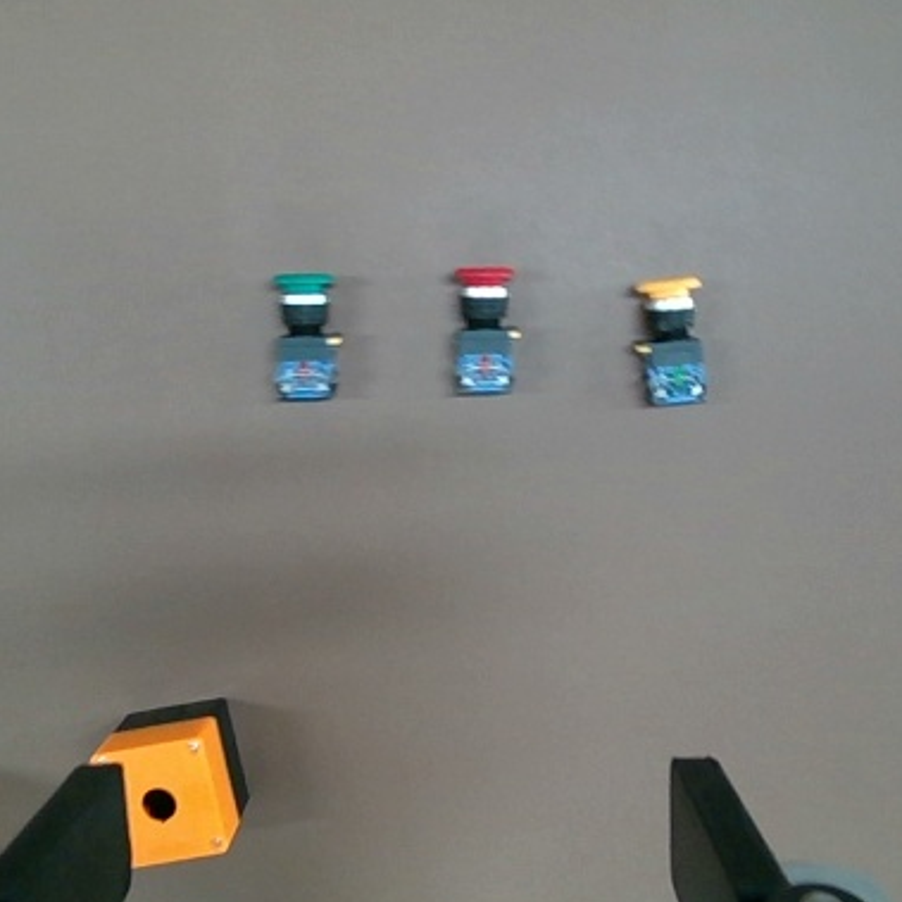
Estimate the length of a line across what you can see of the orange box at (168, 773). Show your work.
Real size ≈ 9.8 cm
Edges: (154, 709), (188, 857)
Apparent size = √((188 - 154)² + (857 - 709)²) = 152 px
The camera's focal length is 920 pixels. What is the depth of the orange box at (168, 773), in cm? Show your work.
Distance = focal length · real size / apparent size = 920 · 9.8 / 152 = 59.3 cm
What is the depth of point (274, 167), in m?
0.58
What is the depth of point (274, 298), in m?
0.59
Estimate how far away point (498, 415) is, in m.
0.60
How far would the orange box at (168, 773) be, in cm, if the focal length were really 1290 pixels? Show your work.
Distance = focal length · real size / apparent size = 1290 · 9.8 / 152 = 83.2 cm
